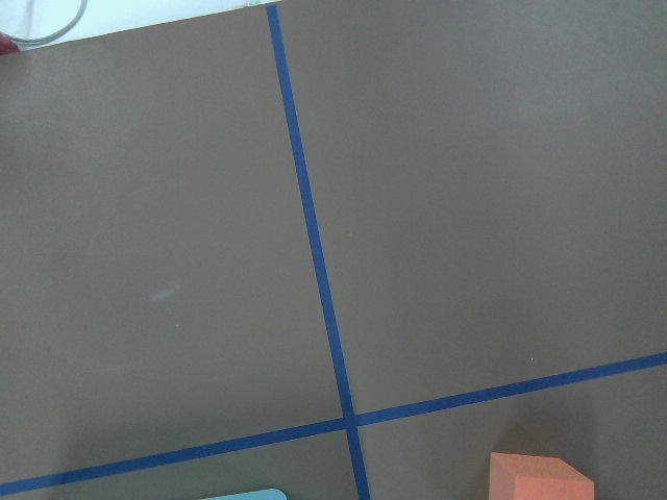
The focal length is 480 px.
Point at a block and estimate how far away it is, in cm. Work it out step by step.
Location: (517, 476)
Edges: (490, 476), (585, 476)
Apparent span = 585 - 490 = 95 px
Real span: about 7.3 cm
Depth = focal length * real span / apparent span = 480 * 7.3 / 95 = 36.9 cm
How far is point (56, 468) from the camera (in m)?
0.42
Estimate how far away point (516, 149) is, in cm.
45.0
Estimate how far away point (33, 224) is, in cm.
44.2
